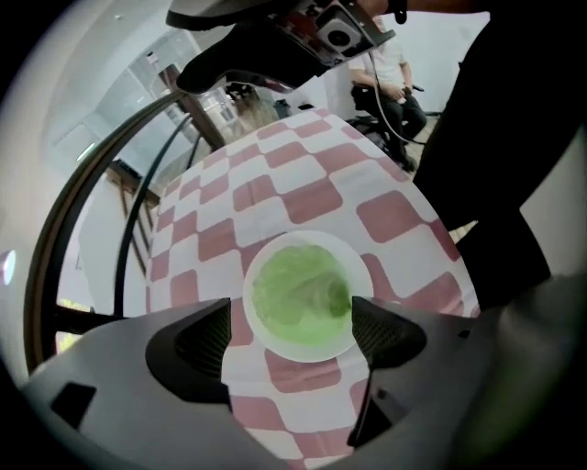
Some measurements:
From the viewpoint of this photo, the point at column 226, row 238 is 0.201m away.
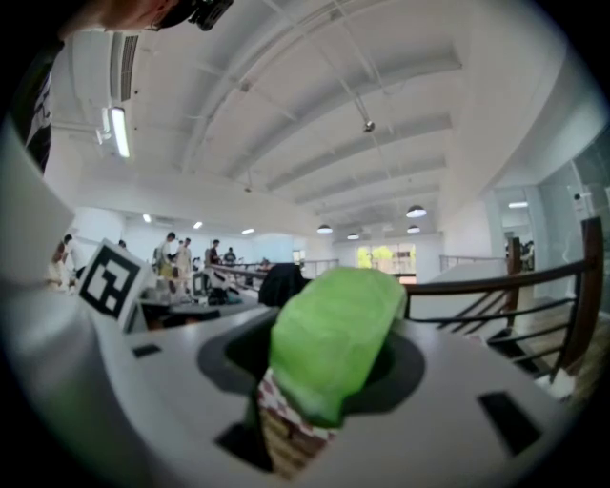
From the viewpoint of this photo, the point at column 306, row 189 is 4.926m away.
